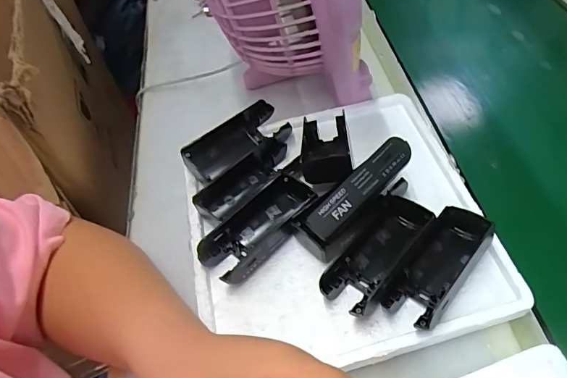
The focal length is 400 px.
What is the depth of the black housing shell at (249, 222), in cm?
35.2
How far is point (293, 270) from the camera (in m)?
0.323
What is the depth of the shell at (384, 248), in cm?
33.5
